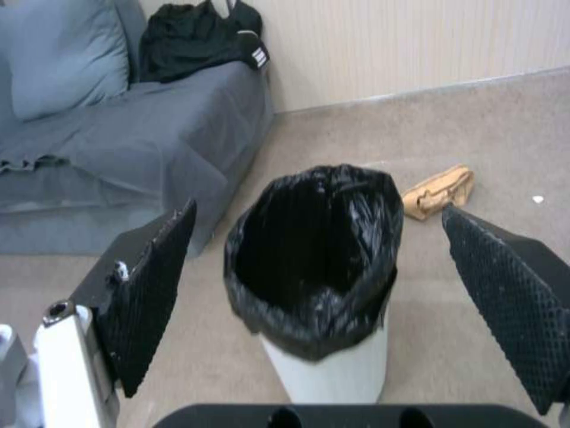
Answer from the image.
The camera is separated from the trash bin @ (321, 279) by 0.584 m.
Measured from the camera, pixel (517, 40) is 1.019 m away.
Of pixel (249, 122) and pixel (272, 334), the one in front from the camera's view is pixel (272, 334).
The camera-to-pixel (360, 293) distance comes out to 0.318 m.
